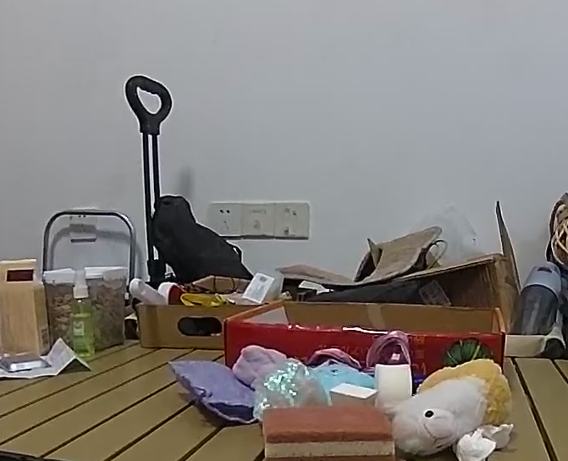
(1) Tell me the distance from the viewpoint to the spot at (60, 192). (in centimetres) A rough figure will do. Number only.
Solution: 169
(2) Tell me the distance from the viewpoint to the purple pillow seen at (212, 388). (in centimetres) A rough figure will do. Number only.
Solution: 58
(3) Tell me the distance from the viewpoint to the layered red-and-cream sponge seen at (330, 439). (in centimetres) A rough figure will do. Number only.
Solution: 45
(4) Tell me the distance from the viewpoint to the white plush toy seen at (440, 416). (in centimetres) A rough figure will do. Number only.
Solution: 45
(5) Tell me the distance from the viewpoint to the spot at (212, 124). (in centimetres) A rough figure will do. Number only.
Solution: 158
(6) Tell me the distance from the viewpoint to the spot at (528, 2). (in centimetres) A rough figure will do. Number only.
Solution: 137
